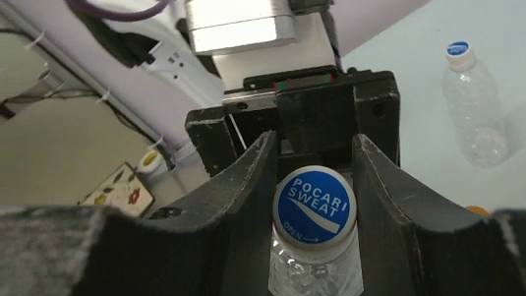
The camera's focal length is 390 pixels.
Prompt: In this image, would the little blue cap at (316, 200) be right or left of the bottle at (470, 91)?
1) right 2) left
Response: 2) left

Prompt: To get the little blue cap at (316, 200) over to the bottle, would it have to move closer to the camera or farther from the camera?
1) closer 2) farther
Response: 2) farther

Prompt: With an aperture of 3 centimeters, is the gripper too narrow for the bottle?
1) Yes 2) No
Response: 1) Yes

Prompt: To get the bottle to the little blue cap at (316, 200), which way does it have to go in the frame: down or up?
1) up 2) down
Response: 2) down

